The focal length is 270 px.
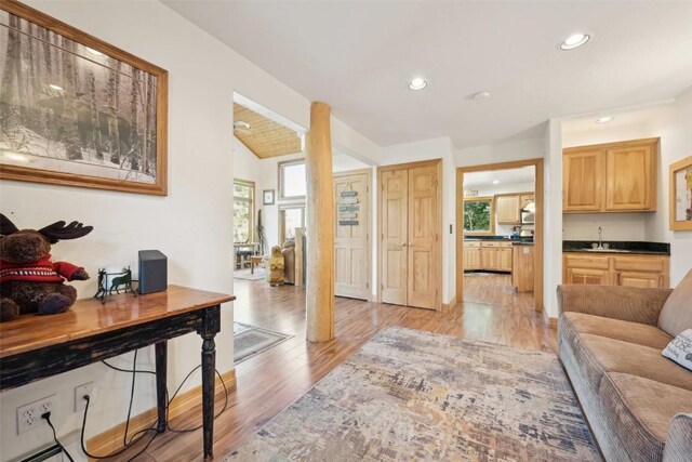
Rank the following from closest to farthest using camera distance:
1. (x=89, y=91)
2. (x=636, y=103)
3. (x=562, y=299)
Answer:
1. (x=89, y=91)
2. (x=562, y=299)
3. (x=636, y=103)

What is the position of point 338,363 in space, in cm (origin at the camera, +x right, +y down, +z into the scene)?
(-6, 113, 233)

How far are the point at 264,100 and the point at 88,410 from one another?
2.25m

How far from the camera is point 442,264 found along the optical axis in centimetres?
381

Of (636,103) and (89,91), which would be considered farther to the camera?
(636,103)

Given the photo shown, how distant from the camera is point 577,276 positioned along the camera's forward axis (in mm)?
3354

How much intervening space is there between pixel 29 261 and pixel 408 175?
3.86 m

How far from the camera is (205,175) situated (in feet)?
6.02

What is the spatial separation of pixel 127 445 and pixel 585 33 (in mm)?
3697

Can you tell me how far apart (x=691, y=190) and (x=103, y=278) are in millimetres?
4564

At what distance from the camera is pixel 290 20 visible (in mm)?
1717

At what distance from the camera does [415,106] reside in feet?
9.54

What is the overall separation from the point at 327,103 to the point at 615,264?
3.81 m

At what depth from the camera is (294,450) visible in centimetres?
140

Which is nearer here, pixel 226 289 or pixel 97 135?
pixel 97 135

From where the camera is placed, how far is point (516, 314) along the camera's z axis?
12.1ft

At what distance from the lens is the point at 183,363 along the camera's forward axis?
1.70 meters

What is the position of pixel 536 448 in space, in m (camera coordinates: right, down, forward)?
(0.99, 1.13, 1.41)

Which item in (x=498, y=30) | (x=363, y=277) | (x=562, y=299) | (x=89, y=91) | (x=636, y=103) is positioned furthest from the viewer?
(x=363, y=277)

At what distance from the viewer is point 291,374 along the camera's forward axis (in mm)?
2152

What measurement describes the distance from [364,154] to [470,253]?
509cm

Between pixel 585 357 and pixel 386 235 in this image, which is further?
pixel 386 235

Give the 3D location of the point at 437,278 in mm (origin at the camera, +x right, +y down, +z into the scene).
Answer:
(1291, 672, 3836)
